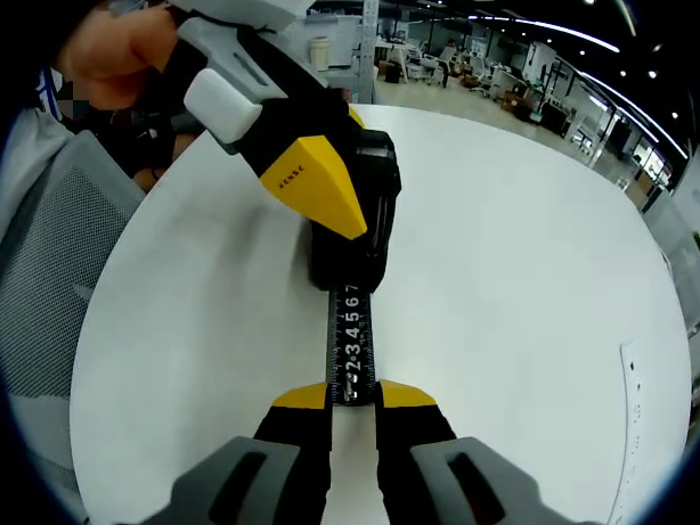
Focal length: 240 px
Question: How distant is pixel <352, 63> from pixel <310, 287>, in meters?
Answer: Straight-line distance, pixel <310, 287> to pixel <352, 63>: 1.057m.

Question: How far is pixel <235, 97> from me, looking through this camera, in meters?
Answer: Pixel <235, 97> sits 0.067m from the camera.

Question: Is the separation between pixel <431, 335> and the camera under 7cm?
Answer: no

